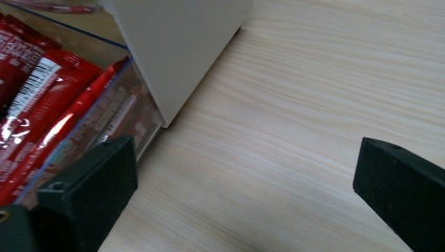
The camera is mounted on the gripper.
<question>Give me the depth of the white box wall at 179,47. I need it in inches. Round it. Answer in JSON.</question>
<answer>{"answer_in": 5}</answer>
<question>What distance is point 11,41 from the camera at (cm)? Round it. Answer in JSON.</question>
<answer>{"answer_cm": 12}</answer>
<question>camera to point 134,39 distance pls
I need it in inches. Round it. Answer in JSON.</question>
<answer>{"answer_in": 4}</answer>
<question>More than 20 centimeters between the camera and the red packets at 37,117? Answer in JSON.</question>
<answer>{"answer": false}</answer>
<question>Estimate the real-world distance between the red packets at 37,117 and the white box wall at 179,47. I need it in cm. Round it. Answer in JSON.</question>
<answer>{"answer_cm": 8}</answer>
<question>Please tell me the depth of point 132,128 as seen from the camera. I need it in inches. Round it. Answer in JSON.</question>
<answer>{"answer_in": 5}</answer>
